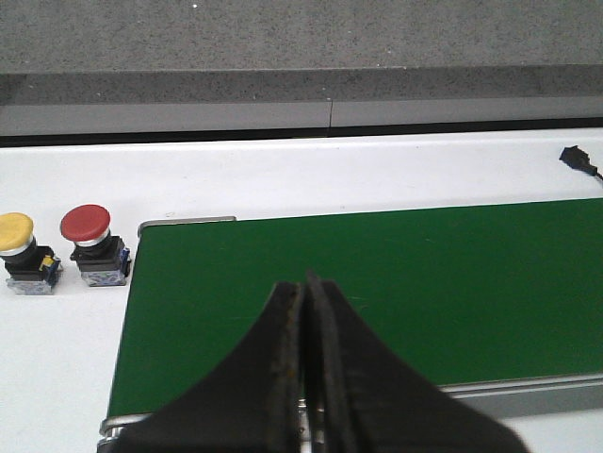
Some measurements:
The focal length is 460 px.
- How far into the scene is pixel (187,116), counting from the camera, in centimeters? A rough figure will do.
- Looks like 54 cm.
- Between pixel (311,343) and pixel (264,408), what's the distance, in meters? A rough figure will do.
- It's about 0.05 m.
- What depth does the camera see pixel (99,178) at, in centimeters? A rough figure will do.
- Around 51 cm.
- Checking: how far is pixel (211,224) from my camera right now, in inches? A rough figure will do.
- Roughly 15 in from the viewpoint.
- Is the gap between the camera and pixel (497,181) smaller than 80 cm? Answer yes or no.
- yes
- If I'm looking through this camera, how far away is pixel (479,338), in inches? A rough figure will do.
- Roughly 13 in from the viewpoint.
